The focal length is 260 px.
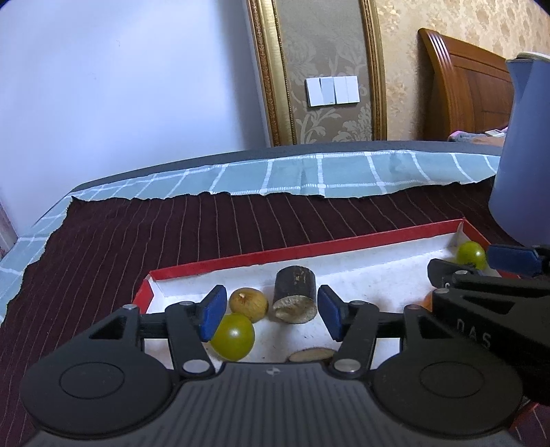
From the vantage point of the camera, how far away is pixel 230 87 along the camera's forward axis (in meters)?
0.711

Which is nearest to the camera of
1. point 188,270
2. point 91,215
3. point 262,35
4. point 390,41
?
point 188,270

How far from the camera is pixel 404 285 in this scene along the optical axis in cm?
19.8

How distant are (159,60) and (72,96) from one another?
0.350m

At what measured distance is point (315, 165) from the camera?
1.410 ft

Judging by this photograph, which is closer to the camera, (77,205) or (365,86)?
(77,205)

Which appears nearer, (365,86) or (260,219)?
(260,219)

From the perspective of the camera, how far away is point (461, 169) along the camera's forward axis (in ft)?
1.184

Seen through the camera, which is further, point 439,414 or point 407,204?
point 407,204

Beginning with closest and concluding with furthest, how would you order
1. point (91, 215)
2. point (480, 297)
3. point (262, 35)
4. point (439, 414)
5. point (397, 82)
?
point (439, 414) < point (480, 297) < point (91, 215) < point (262, 35) < point (397, 82)

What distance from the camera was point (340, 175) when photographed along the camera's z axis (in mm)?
390

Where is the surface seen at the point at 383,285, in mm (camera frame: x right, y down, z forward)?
(94, 49, 202)

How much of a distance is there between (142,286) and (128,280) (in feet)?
0.260

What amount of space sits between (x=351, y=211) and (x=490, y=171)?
0.320 meters

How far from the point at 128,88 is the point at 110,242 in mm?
615

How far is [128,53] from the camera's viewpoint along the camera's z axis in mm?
580

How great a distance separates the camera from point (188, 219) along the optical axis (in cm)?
33.8

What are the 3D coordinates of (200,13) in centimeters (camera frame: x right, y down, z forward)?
(-22.3, -65.8, 55.6)

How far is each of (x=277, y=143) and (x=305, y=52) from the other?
0.959 ft

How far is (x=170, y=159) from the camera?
2.625 ft

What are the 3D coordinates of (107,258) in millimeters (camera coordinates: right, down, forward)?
(-225, 40, 296)

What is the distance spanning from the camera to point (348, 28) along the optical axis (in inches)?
22.90

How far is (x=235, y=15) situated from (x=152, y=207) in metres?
0.648
